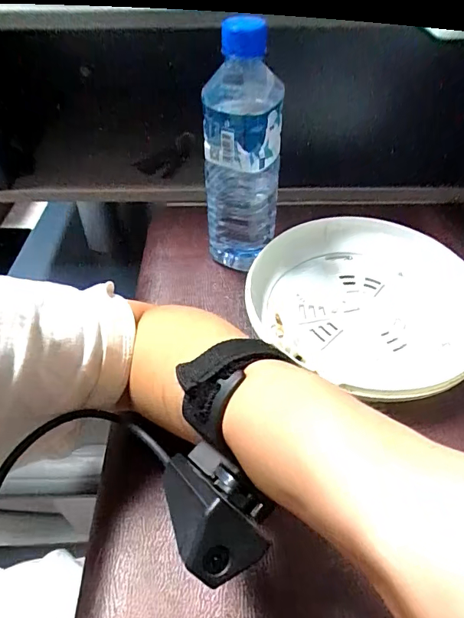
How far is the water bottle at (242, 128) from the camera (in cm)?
40.3
